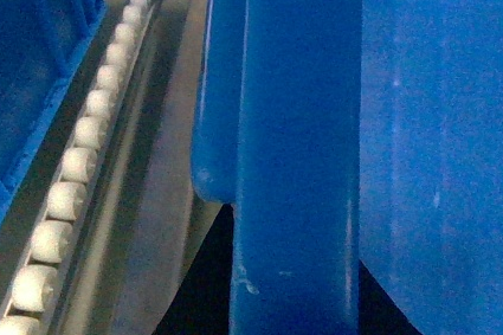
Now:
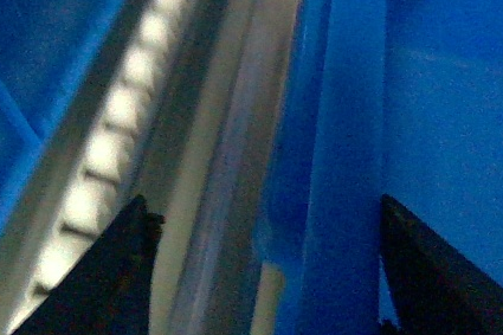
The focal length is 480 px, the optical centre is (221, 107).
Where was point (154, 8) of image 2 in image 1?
[97, 87]
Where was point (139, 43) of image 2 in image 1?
[86, 114]
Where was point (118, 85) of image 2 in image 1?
[71, 148]
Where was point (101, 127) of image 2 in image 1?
[58, 180]
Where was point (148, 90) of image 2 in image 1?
[95, 148]
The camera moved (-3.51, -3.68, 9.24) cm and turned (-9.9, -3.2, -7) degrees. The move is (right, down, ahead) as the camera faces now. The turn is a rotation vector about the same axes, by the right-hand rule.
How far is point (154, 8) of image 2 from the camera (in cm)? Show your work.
In image 1: (97, 87)
Lens distortion: small
Corrected for the turn = (97, 87) rotated by (9.9, 3.2, 7) degrees = (131, -10)
Disparity in x = 131 − 154 = -23 px
Pixels from centre = 131 − 221 = -90 px
Depth = (focal length × move right − pixels from centre × move ahead) ÷ disparity = (480 × (-3.51) − (-90) × 9.24) ÷ (-23) = (-1684.8 − (-831.6)) ÷ (-23) = -853.2 ÷ (-23) = 37.1 cm
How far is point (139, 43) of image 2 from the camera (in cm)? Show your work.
In image 1: (86, 114)
Lens distortion: small
Corrected for the turn = (86, 114) rotated by (9.9, 3.2, 7) degrees = (118, 16)
Disparity in y = 16 − 43 = -27 px
Pixels from centre = 16 − 107 = -91 px
Depth = (focal length × move down − pixels from centre × move ahead) ÷ disparity = (480 × (-3.68) − (-91) × 9.24) ÷ (-27) = (-1766.4 − (-840.84)) ÷ (-27) = -925.56 ÷ (-27) = 34.3 cm
